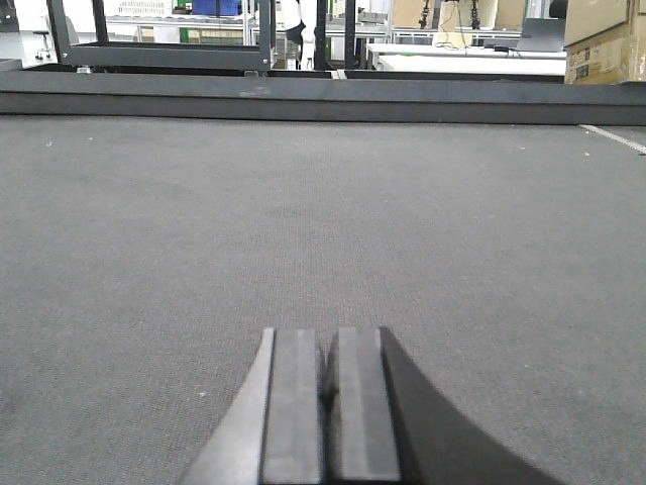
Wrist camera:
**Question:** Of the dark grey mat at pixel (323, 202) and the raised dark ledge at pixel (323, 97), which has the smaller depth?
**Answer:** dark grey mat

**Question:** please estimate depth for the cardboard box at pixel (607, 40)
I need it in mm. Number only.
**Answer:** 1006

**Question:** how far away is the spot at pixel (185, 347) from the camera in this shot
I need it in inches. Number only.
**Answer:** 13.4

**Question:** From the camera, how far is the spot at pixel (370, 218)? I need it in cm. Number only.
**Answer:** 55.0

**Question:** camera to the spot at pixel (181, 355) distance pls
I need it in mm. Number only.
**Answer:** 332

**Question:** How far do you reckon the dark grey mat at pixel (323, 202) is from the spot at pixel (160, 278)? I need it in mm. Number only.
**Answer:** 227

